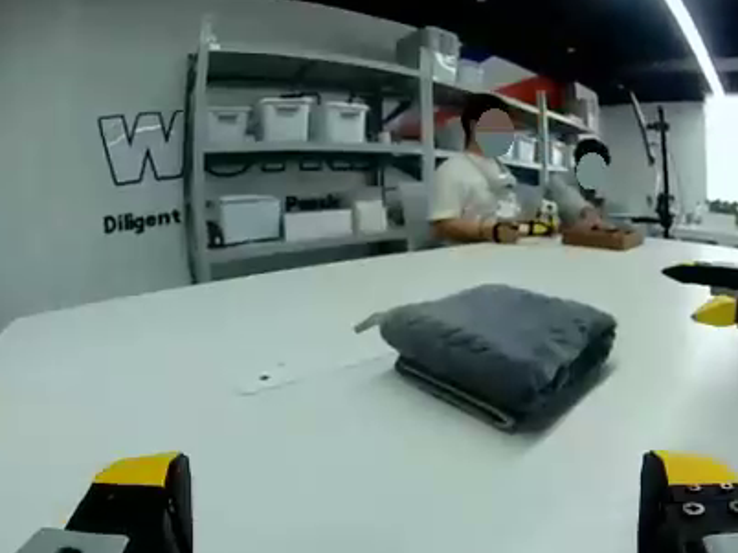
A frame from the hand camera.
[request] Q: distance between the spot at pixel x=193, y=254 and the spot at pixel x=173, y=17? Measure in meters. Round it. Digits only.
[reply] 1.7
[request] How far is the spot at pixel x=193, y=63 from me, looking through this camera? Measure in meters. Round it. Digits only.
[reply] 2.2
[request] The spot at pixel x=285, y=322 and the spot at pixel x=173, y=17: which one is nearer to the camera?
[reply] spot at pixel x=285, y=322
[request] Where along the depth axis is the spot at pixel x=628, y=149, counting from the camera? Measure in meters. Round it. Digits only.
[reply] 4.7
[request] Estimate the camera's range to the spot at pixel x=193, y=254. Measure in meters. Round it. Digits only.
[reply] 2.4
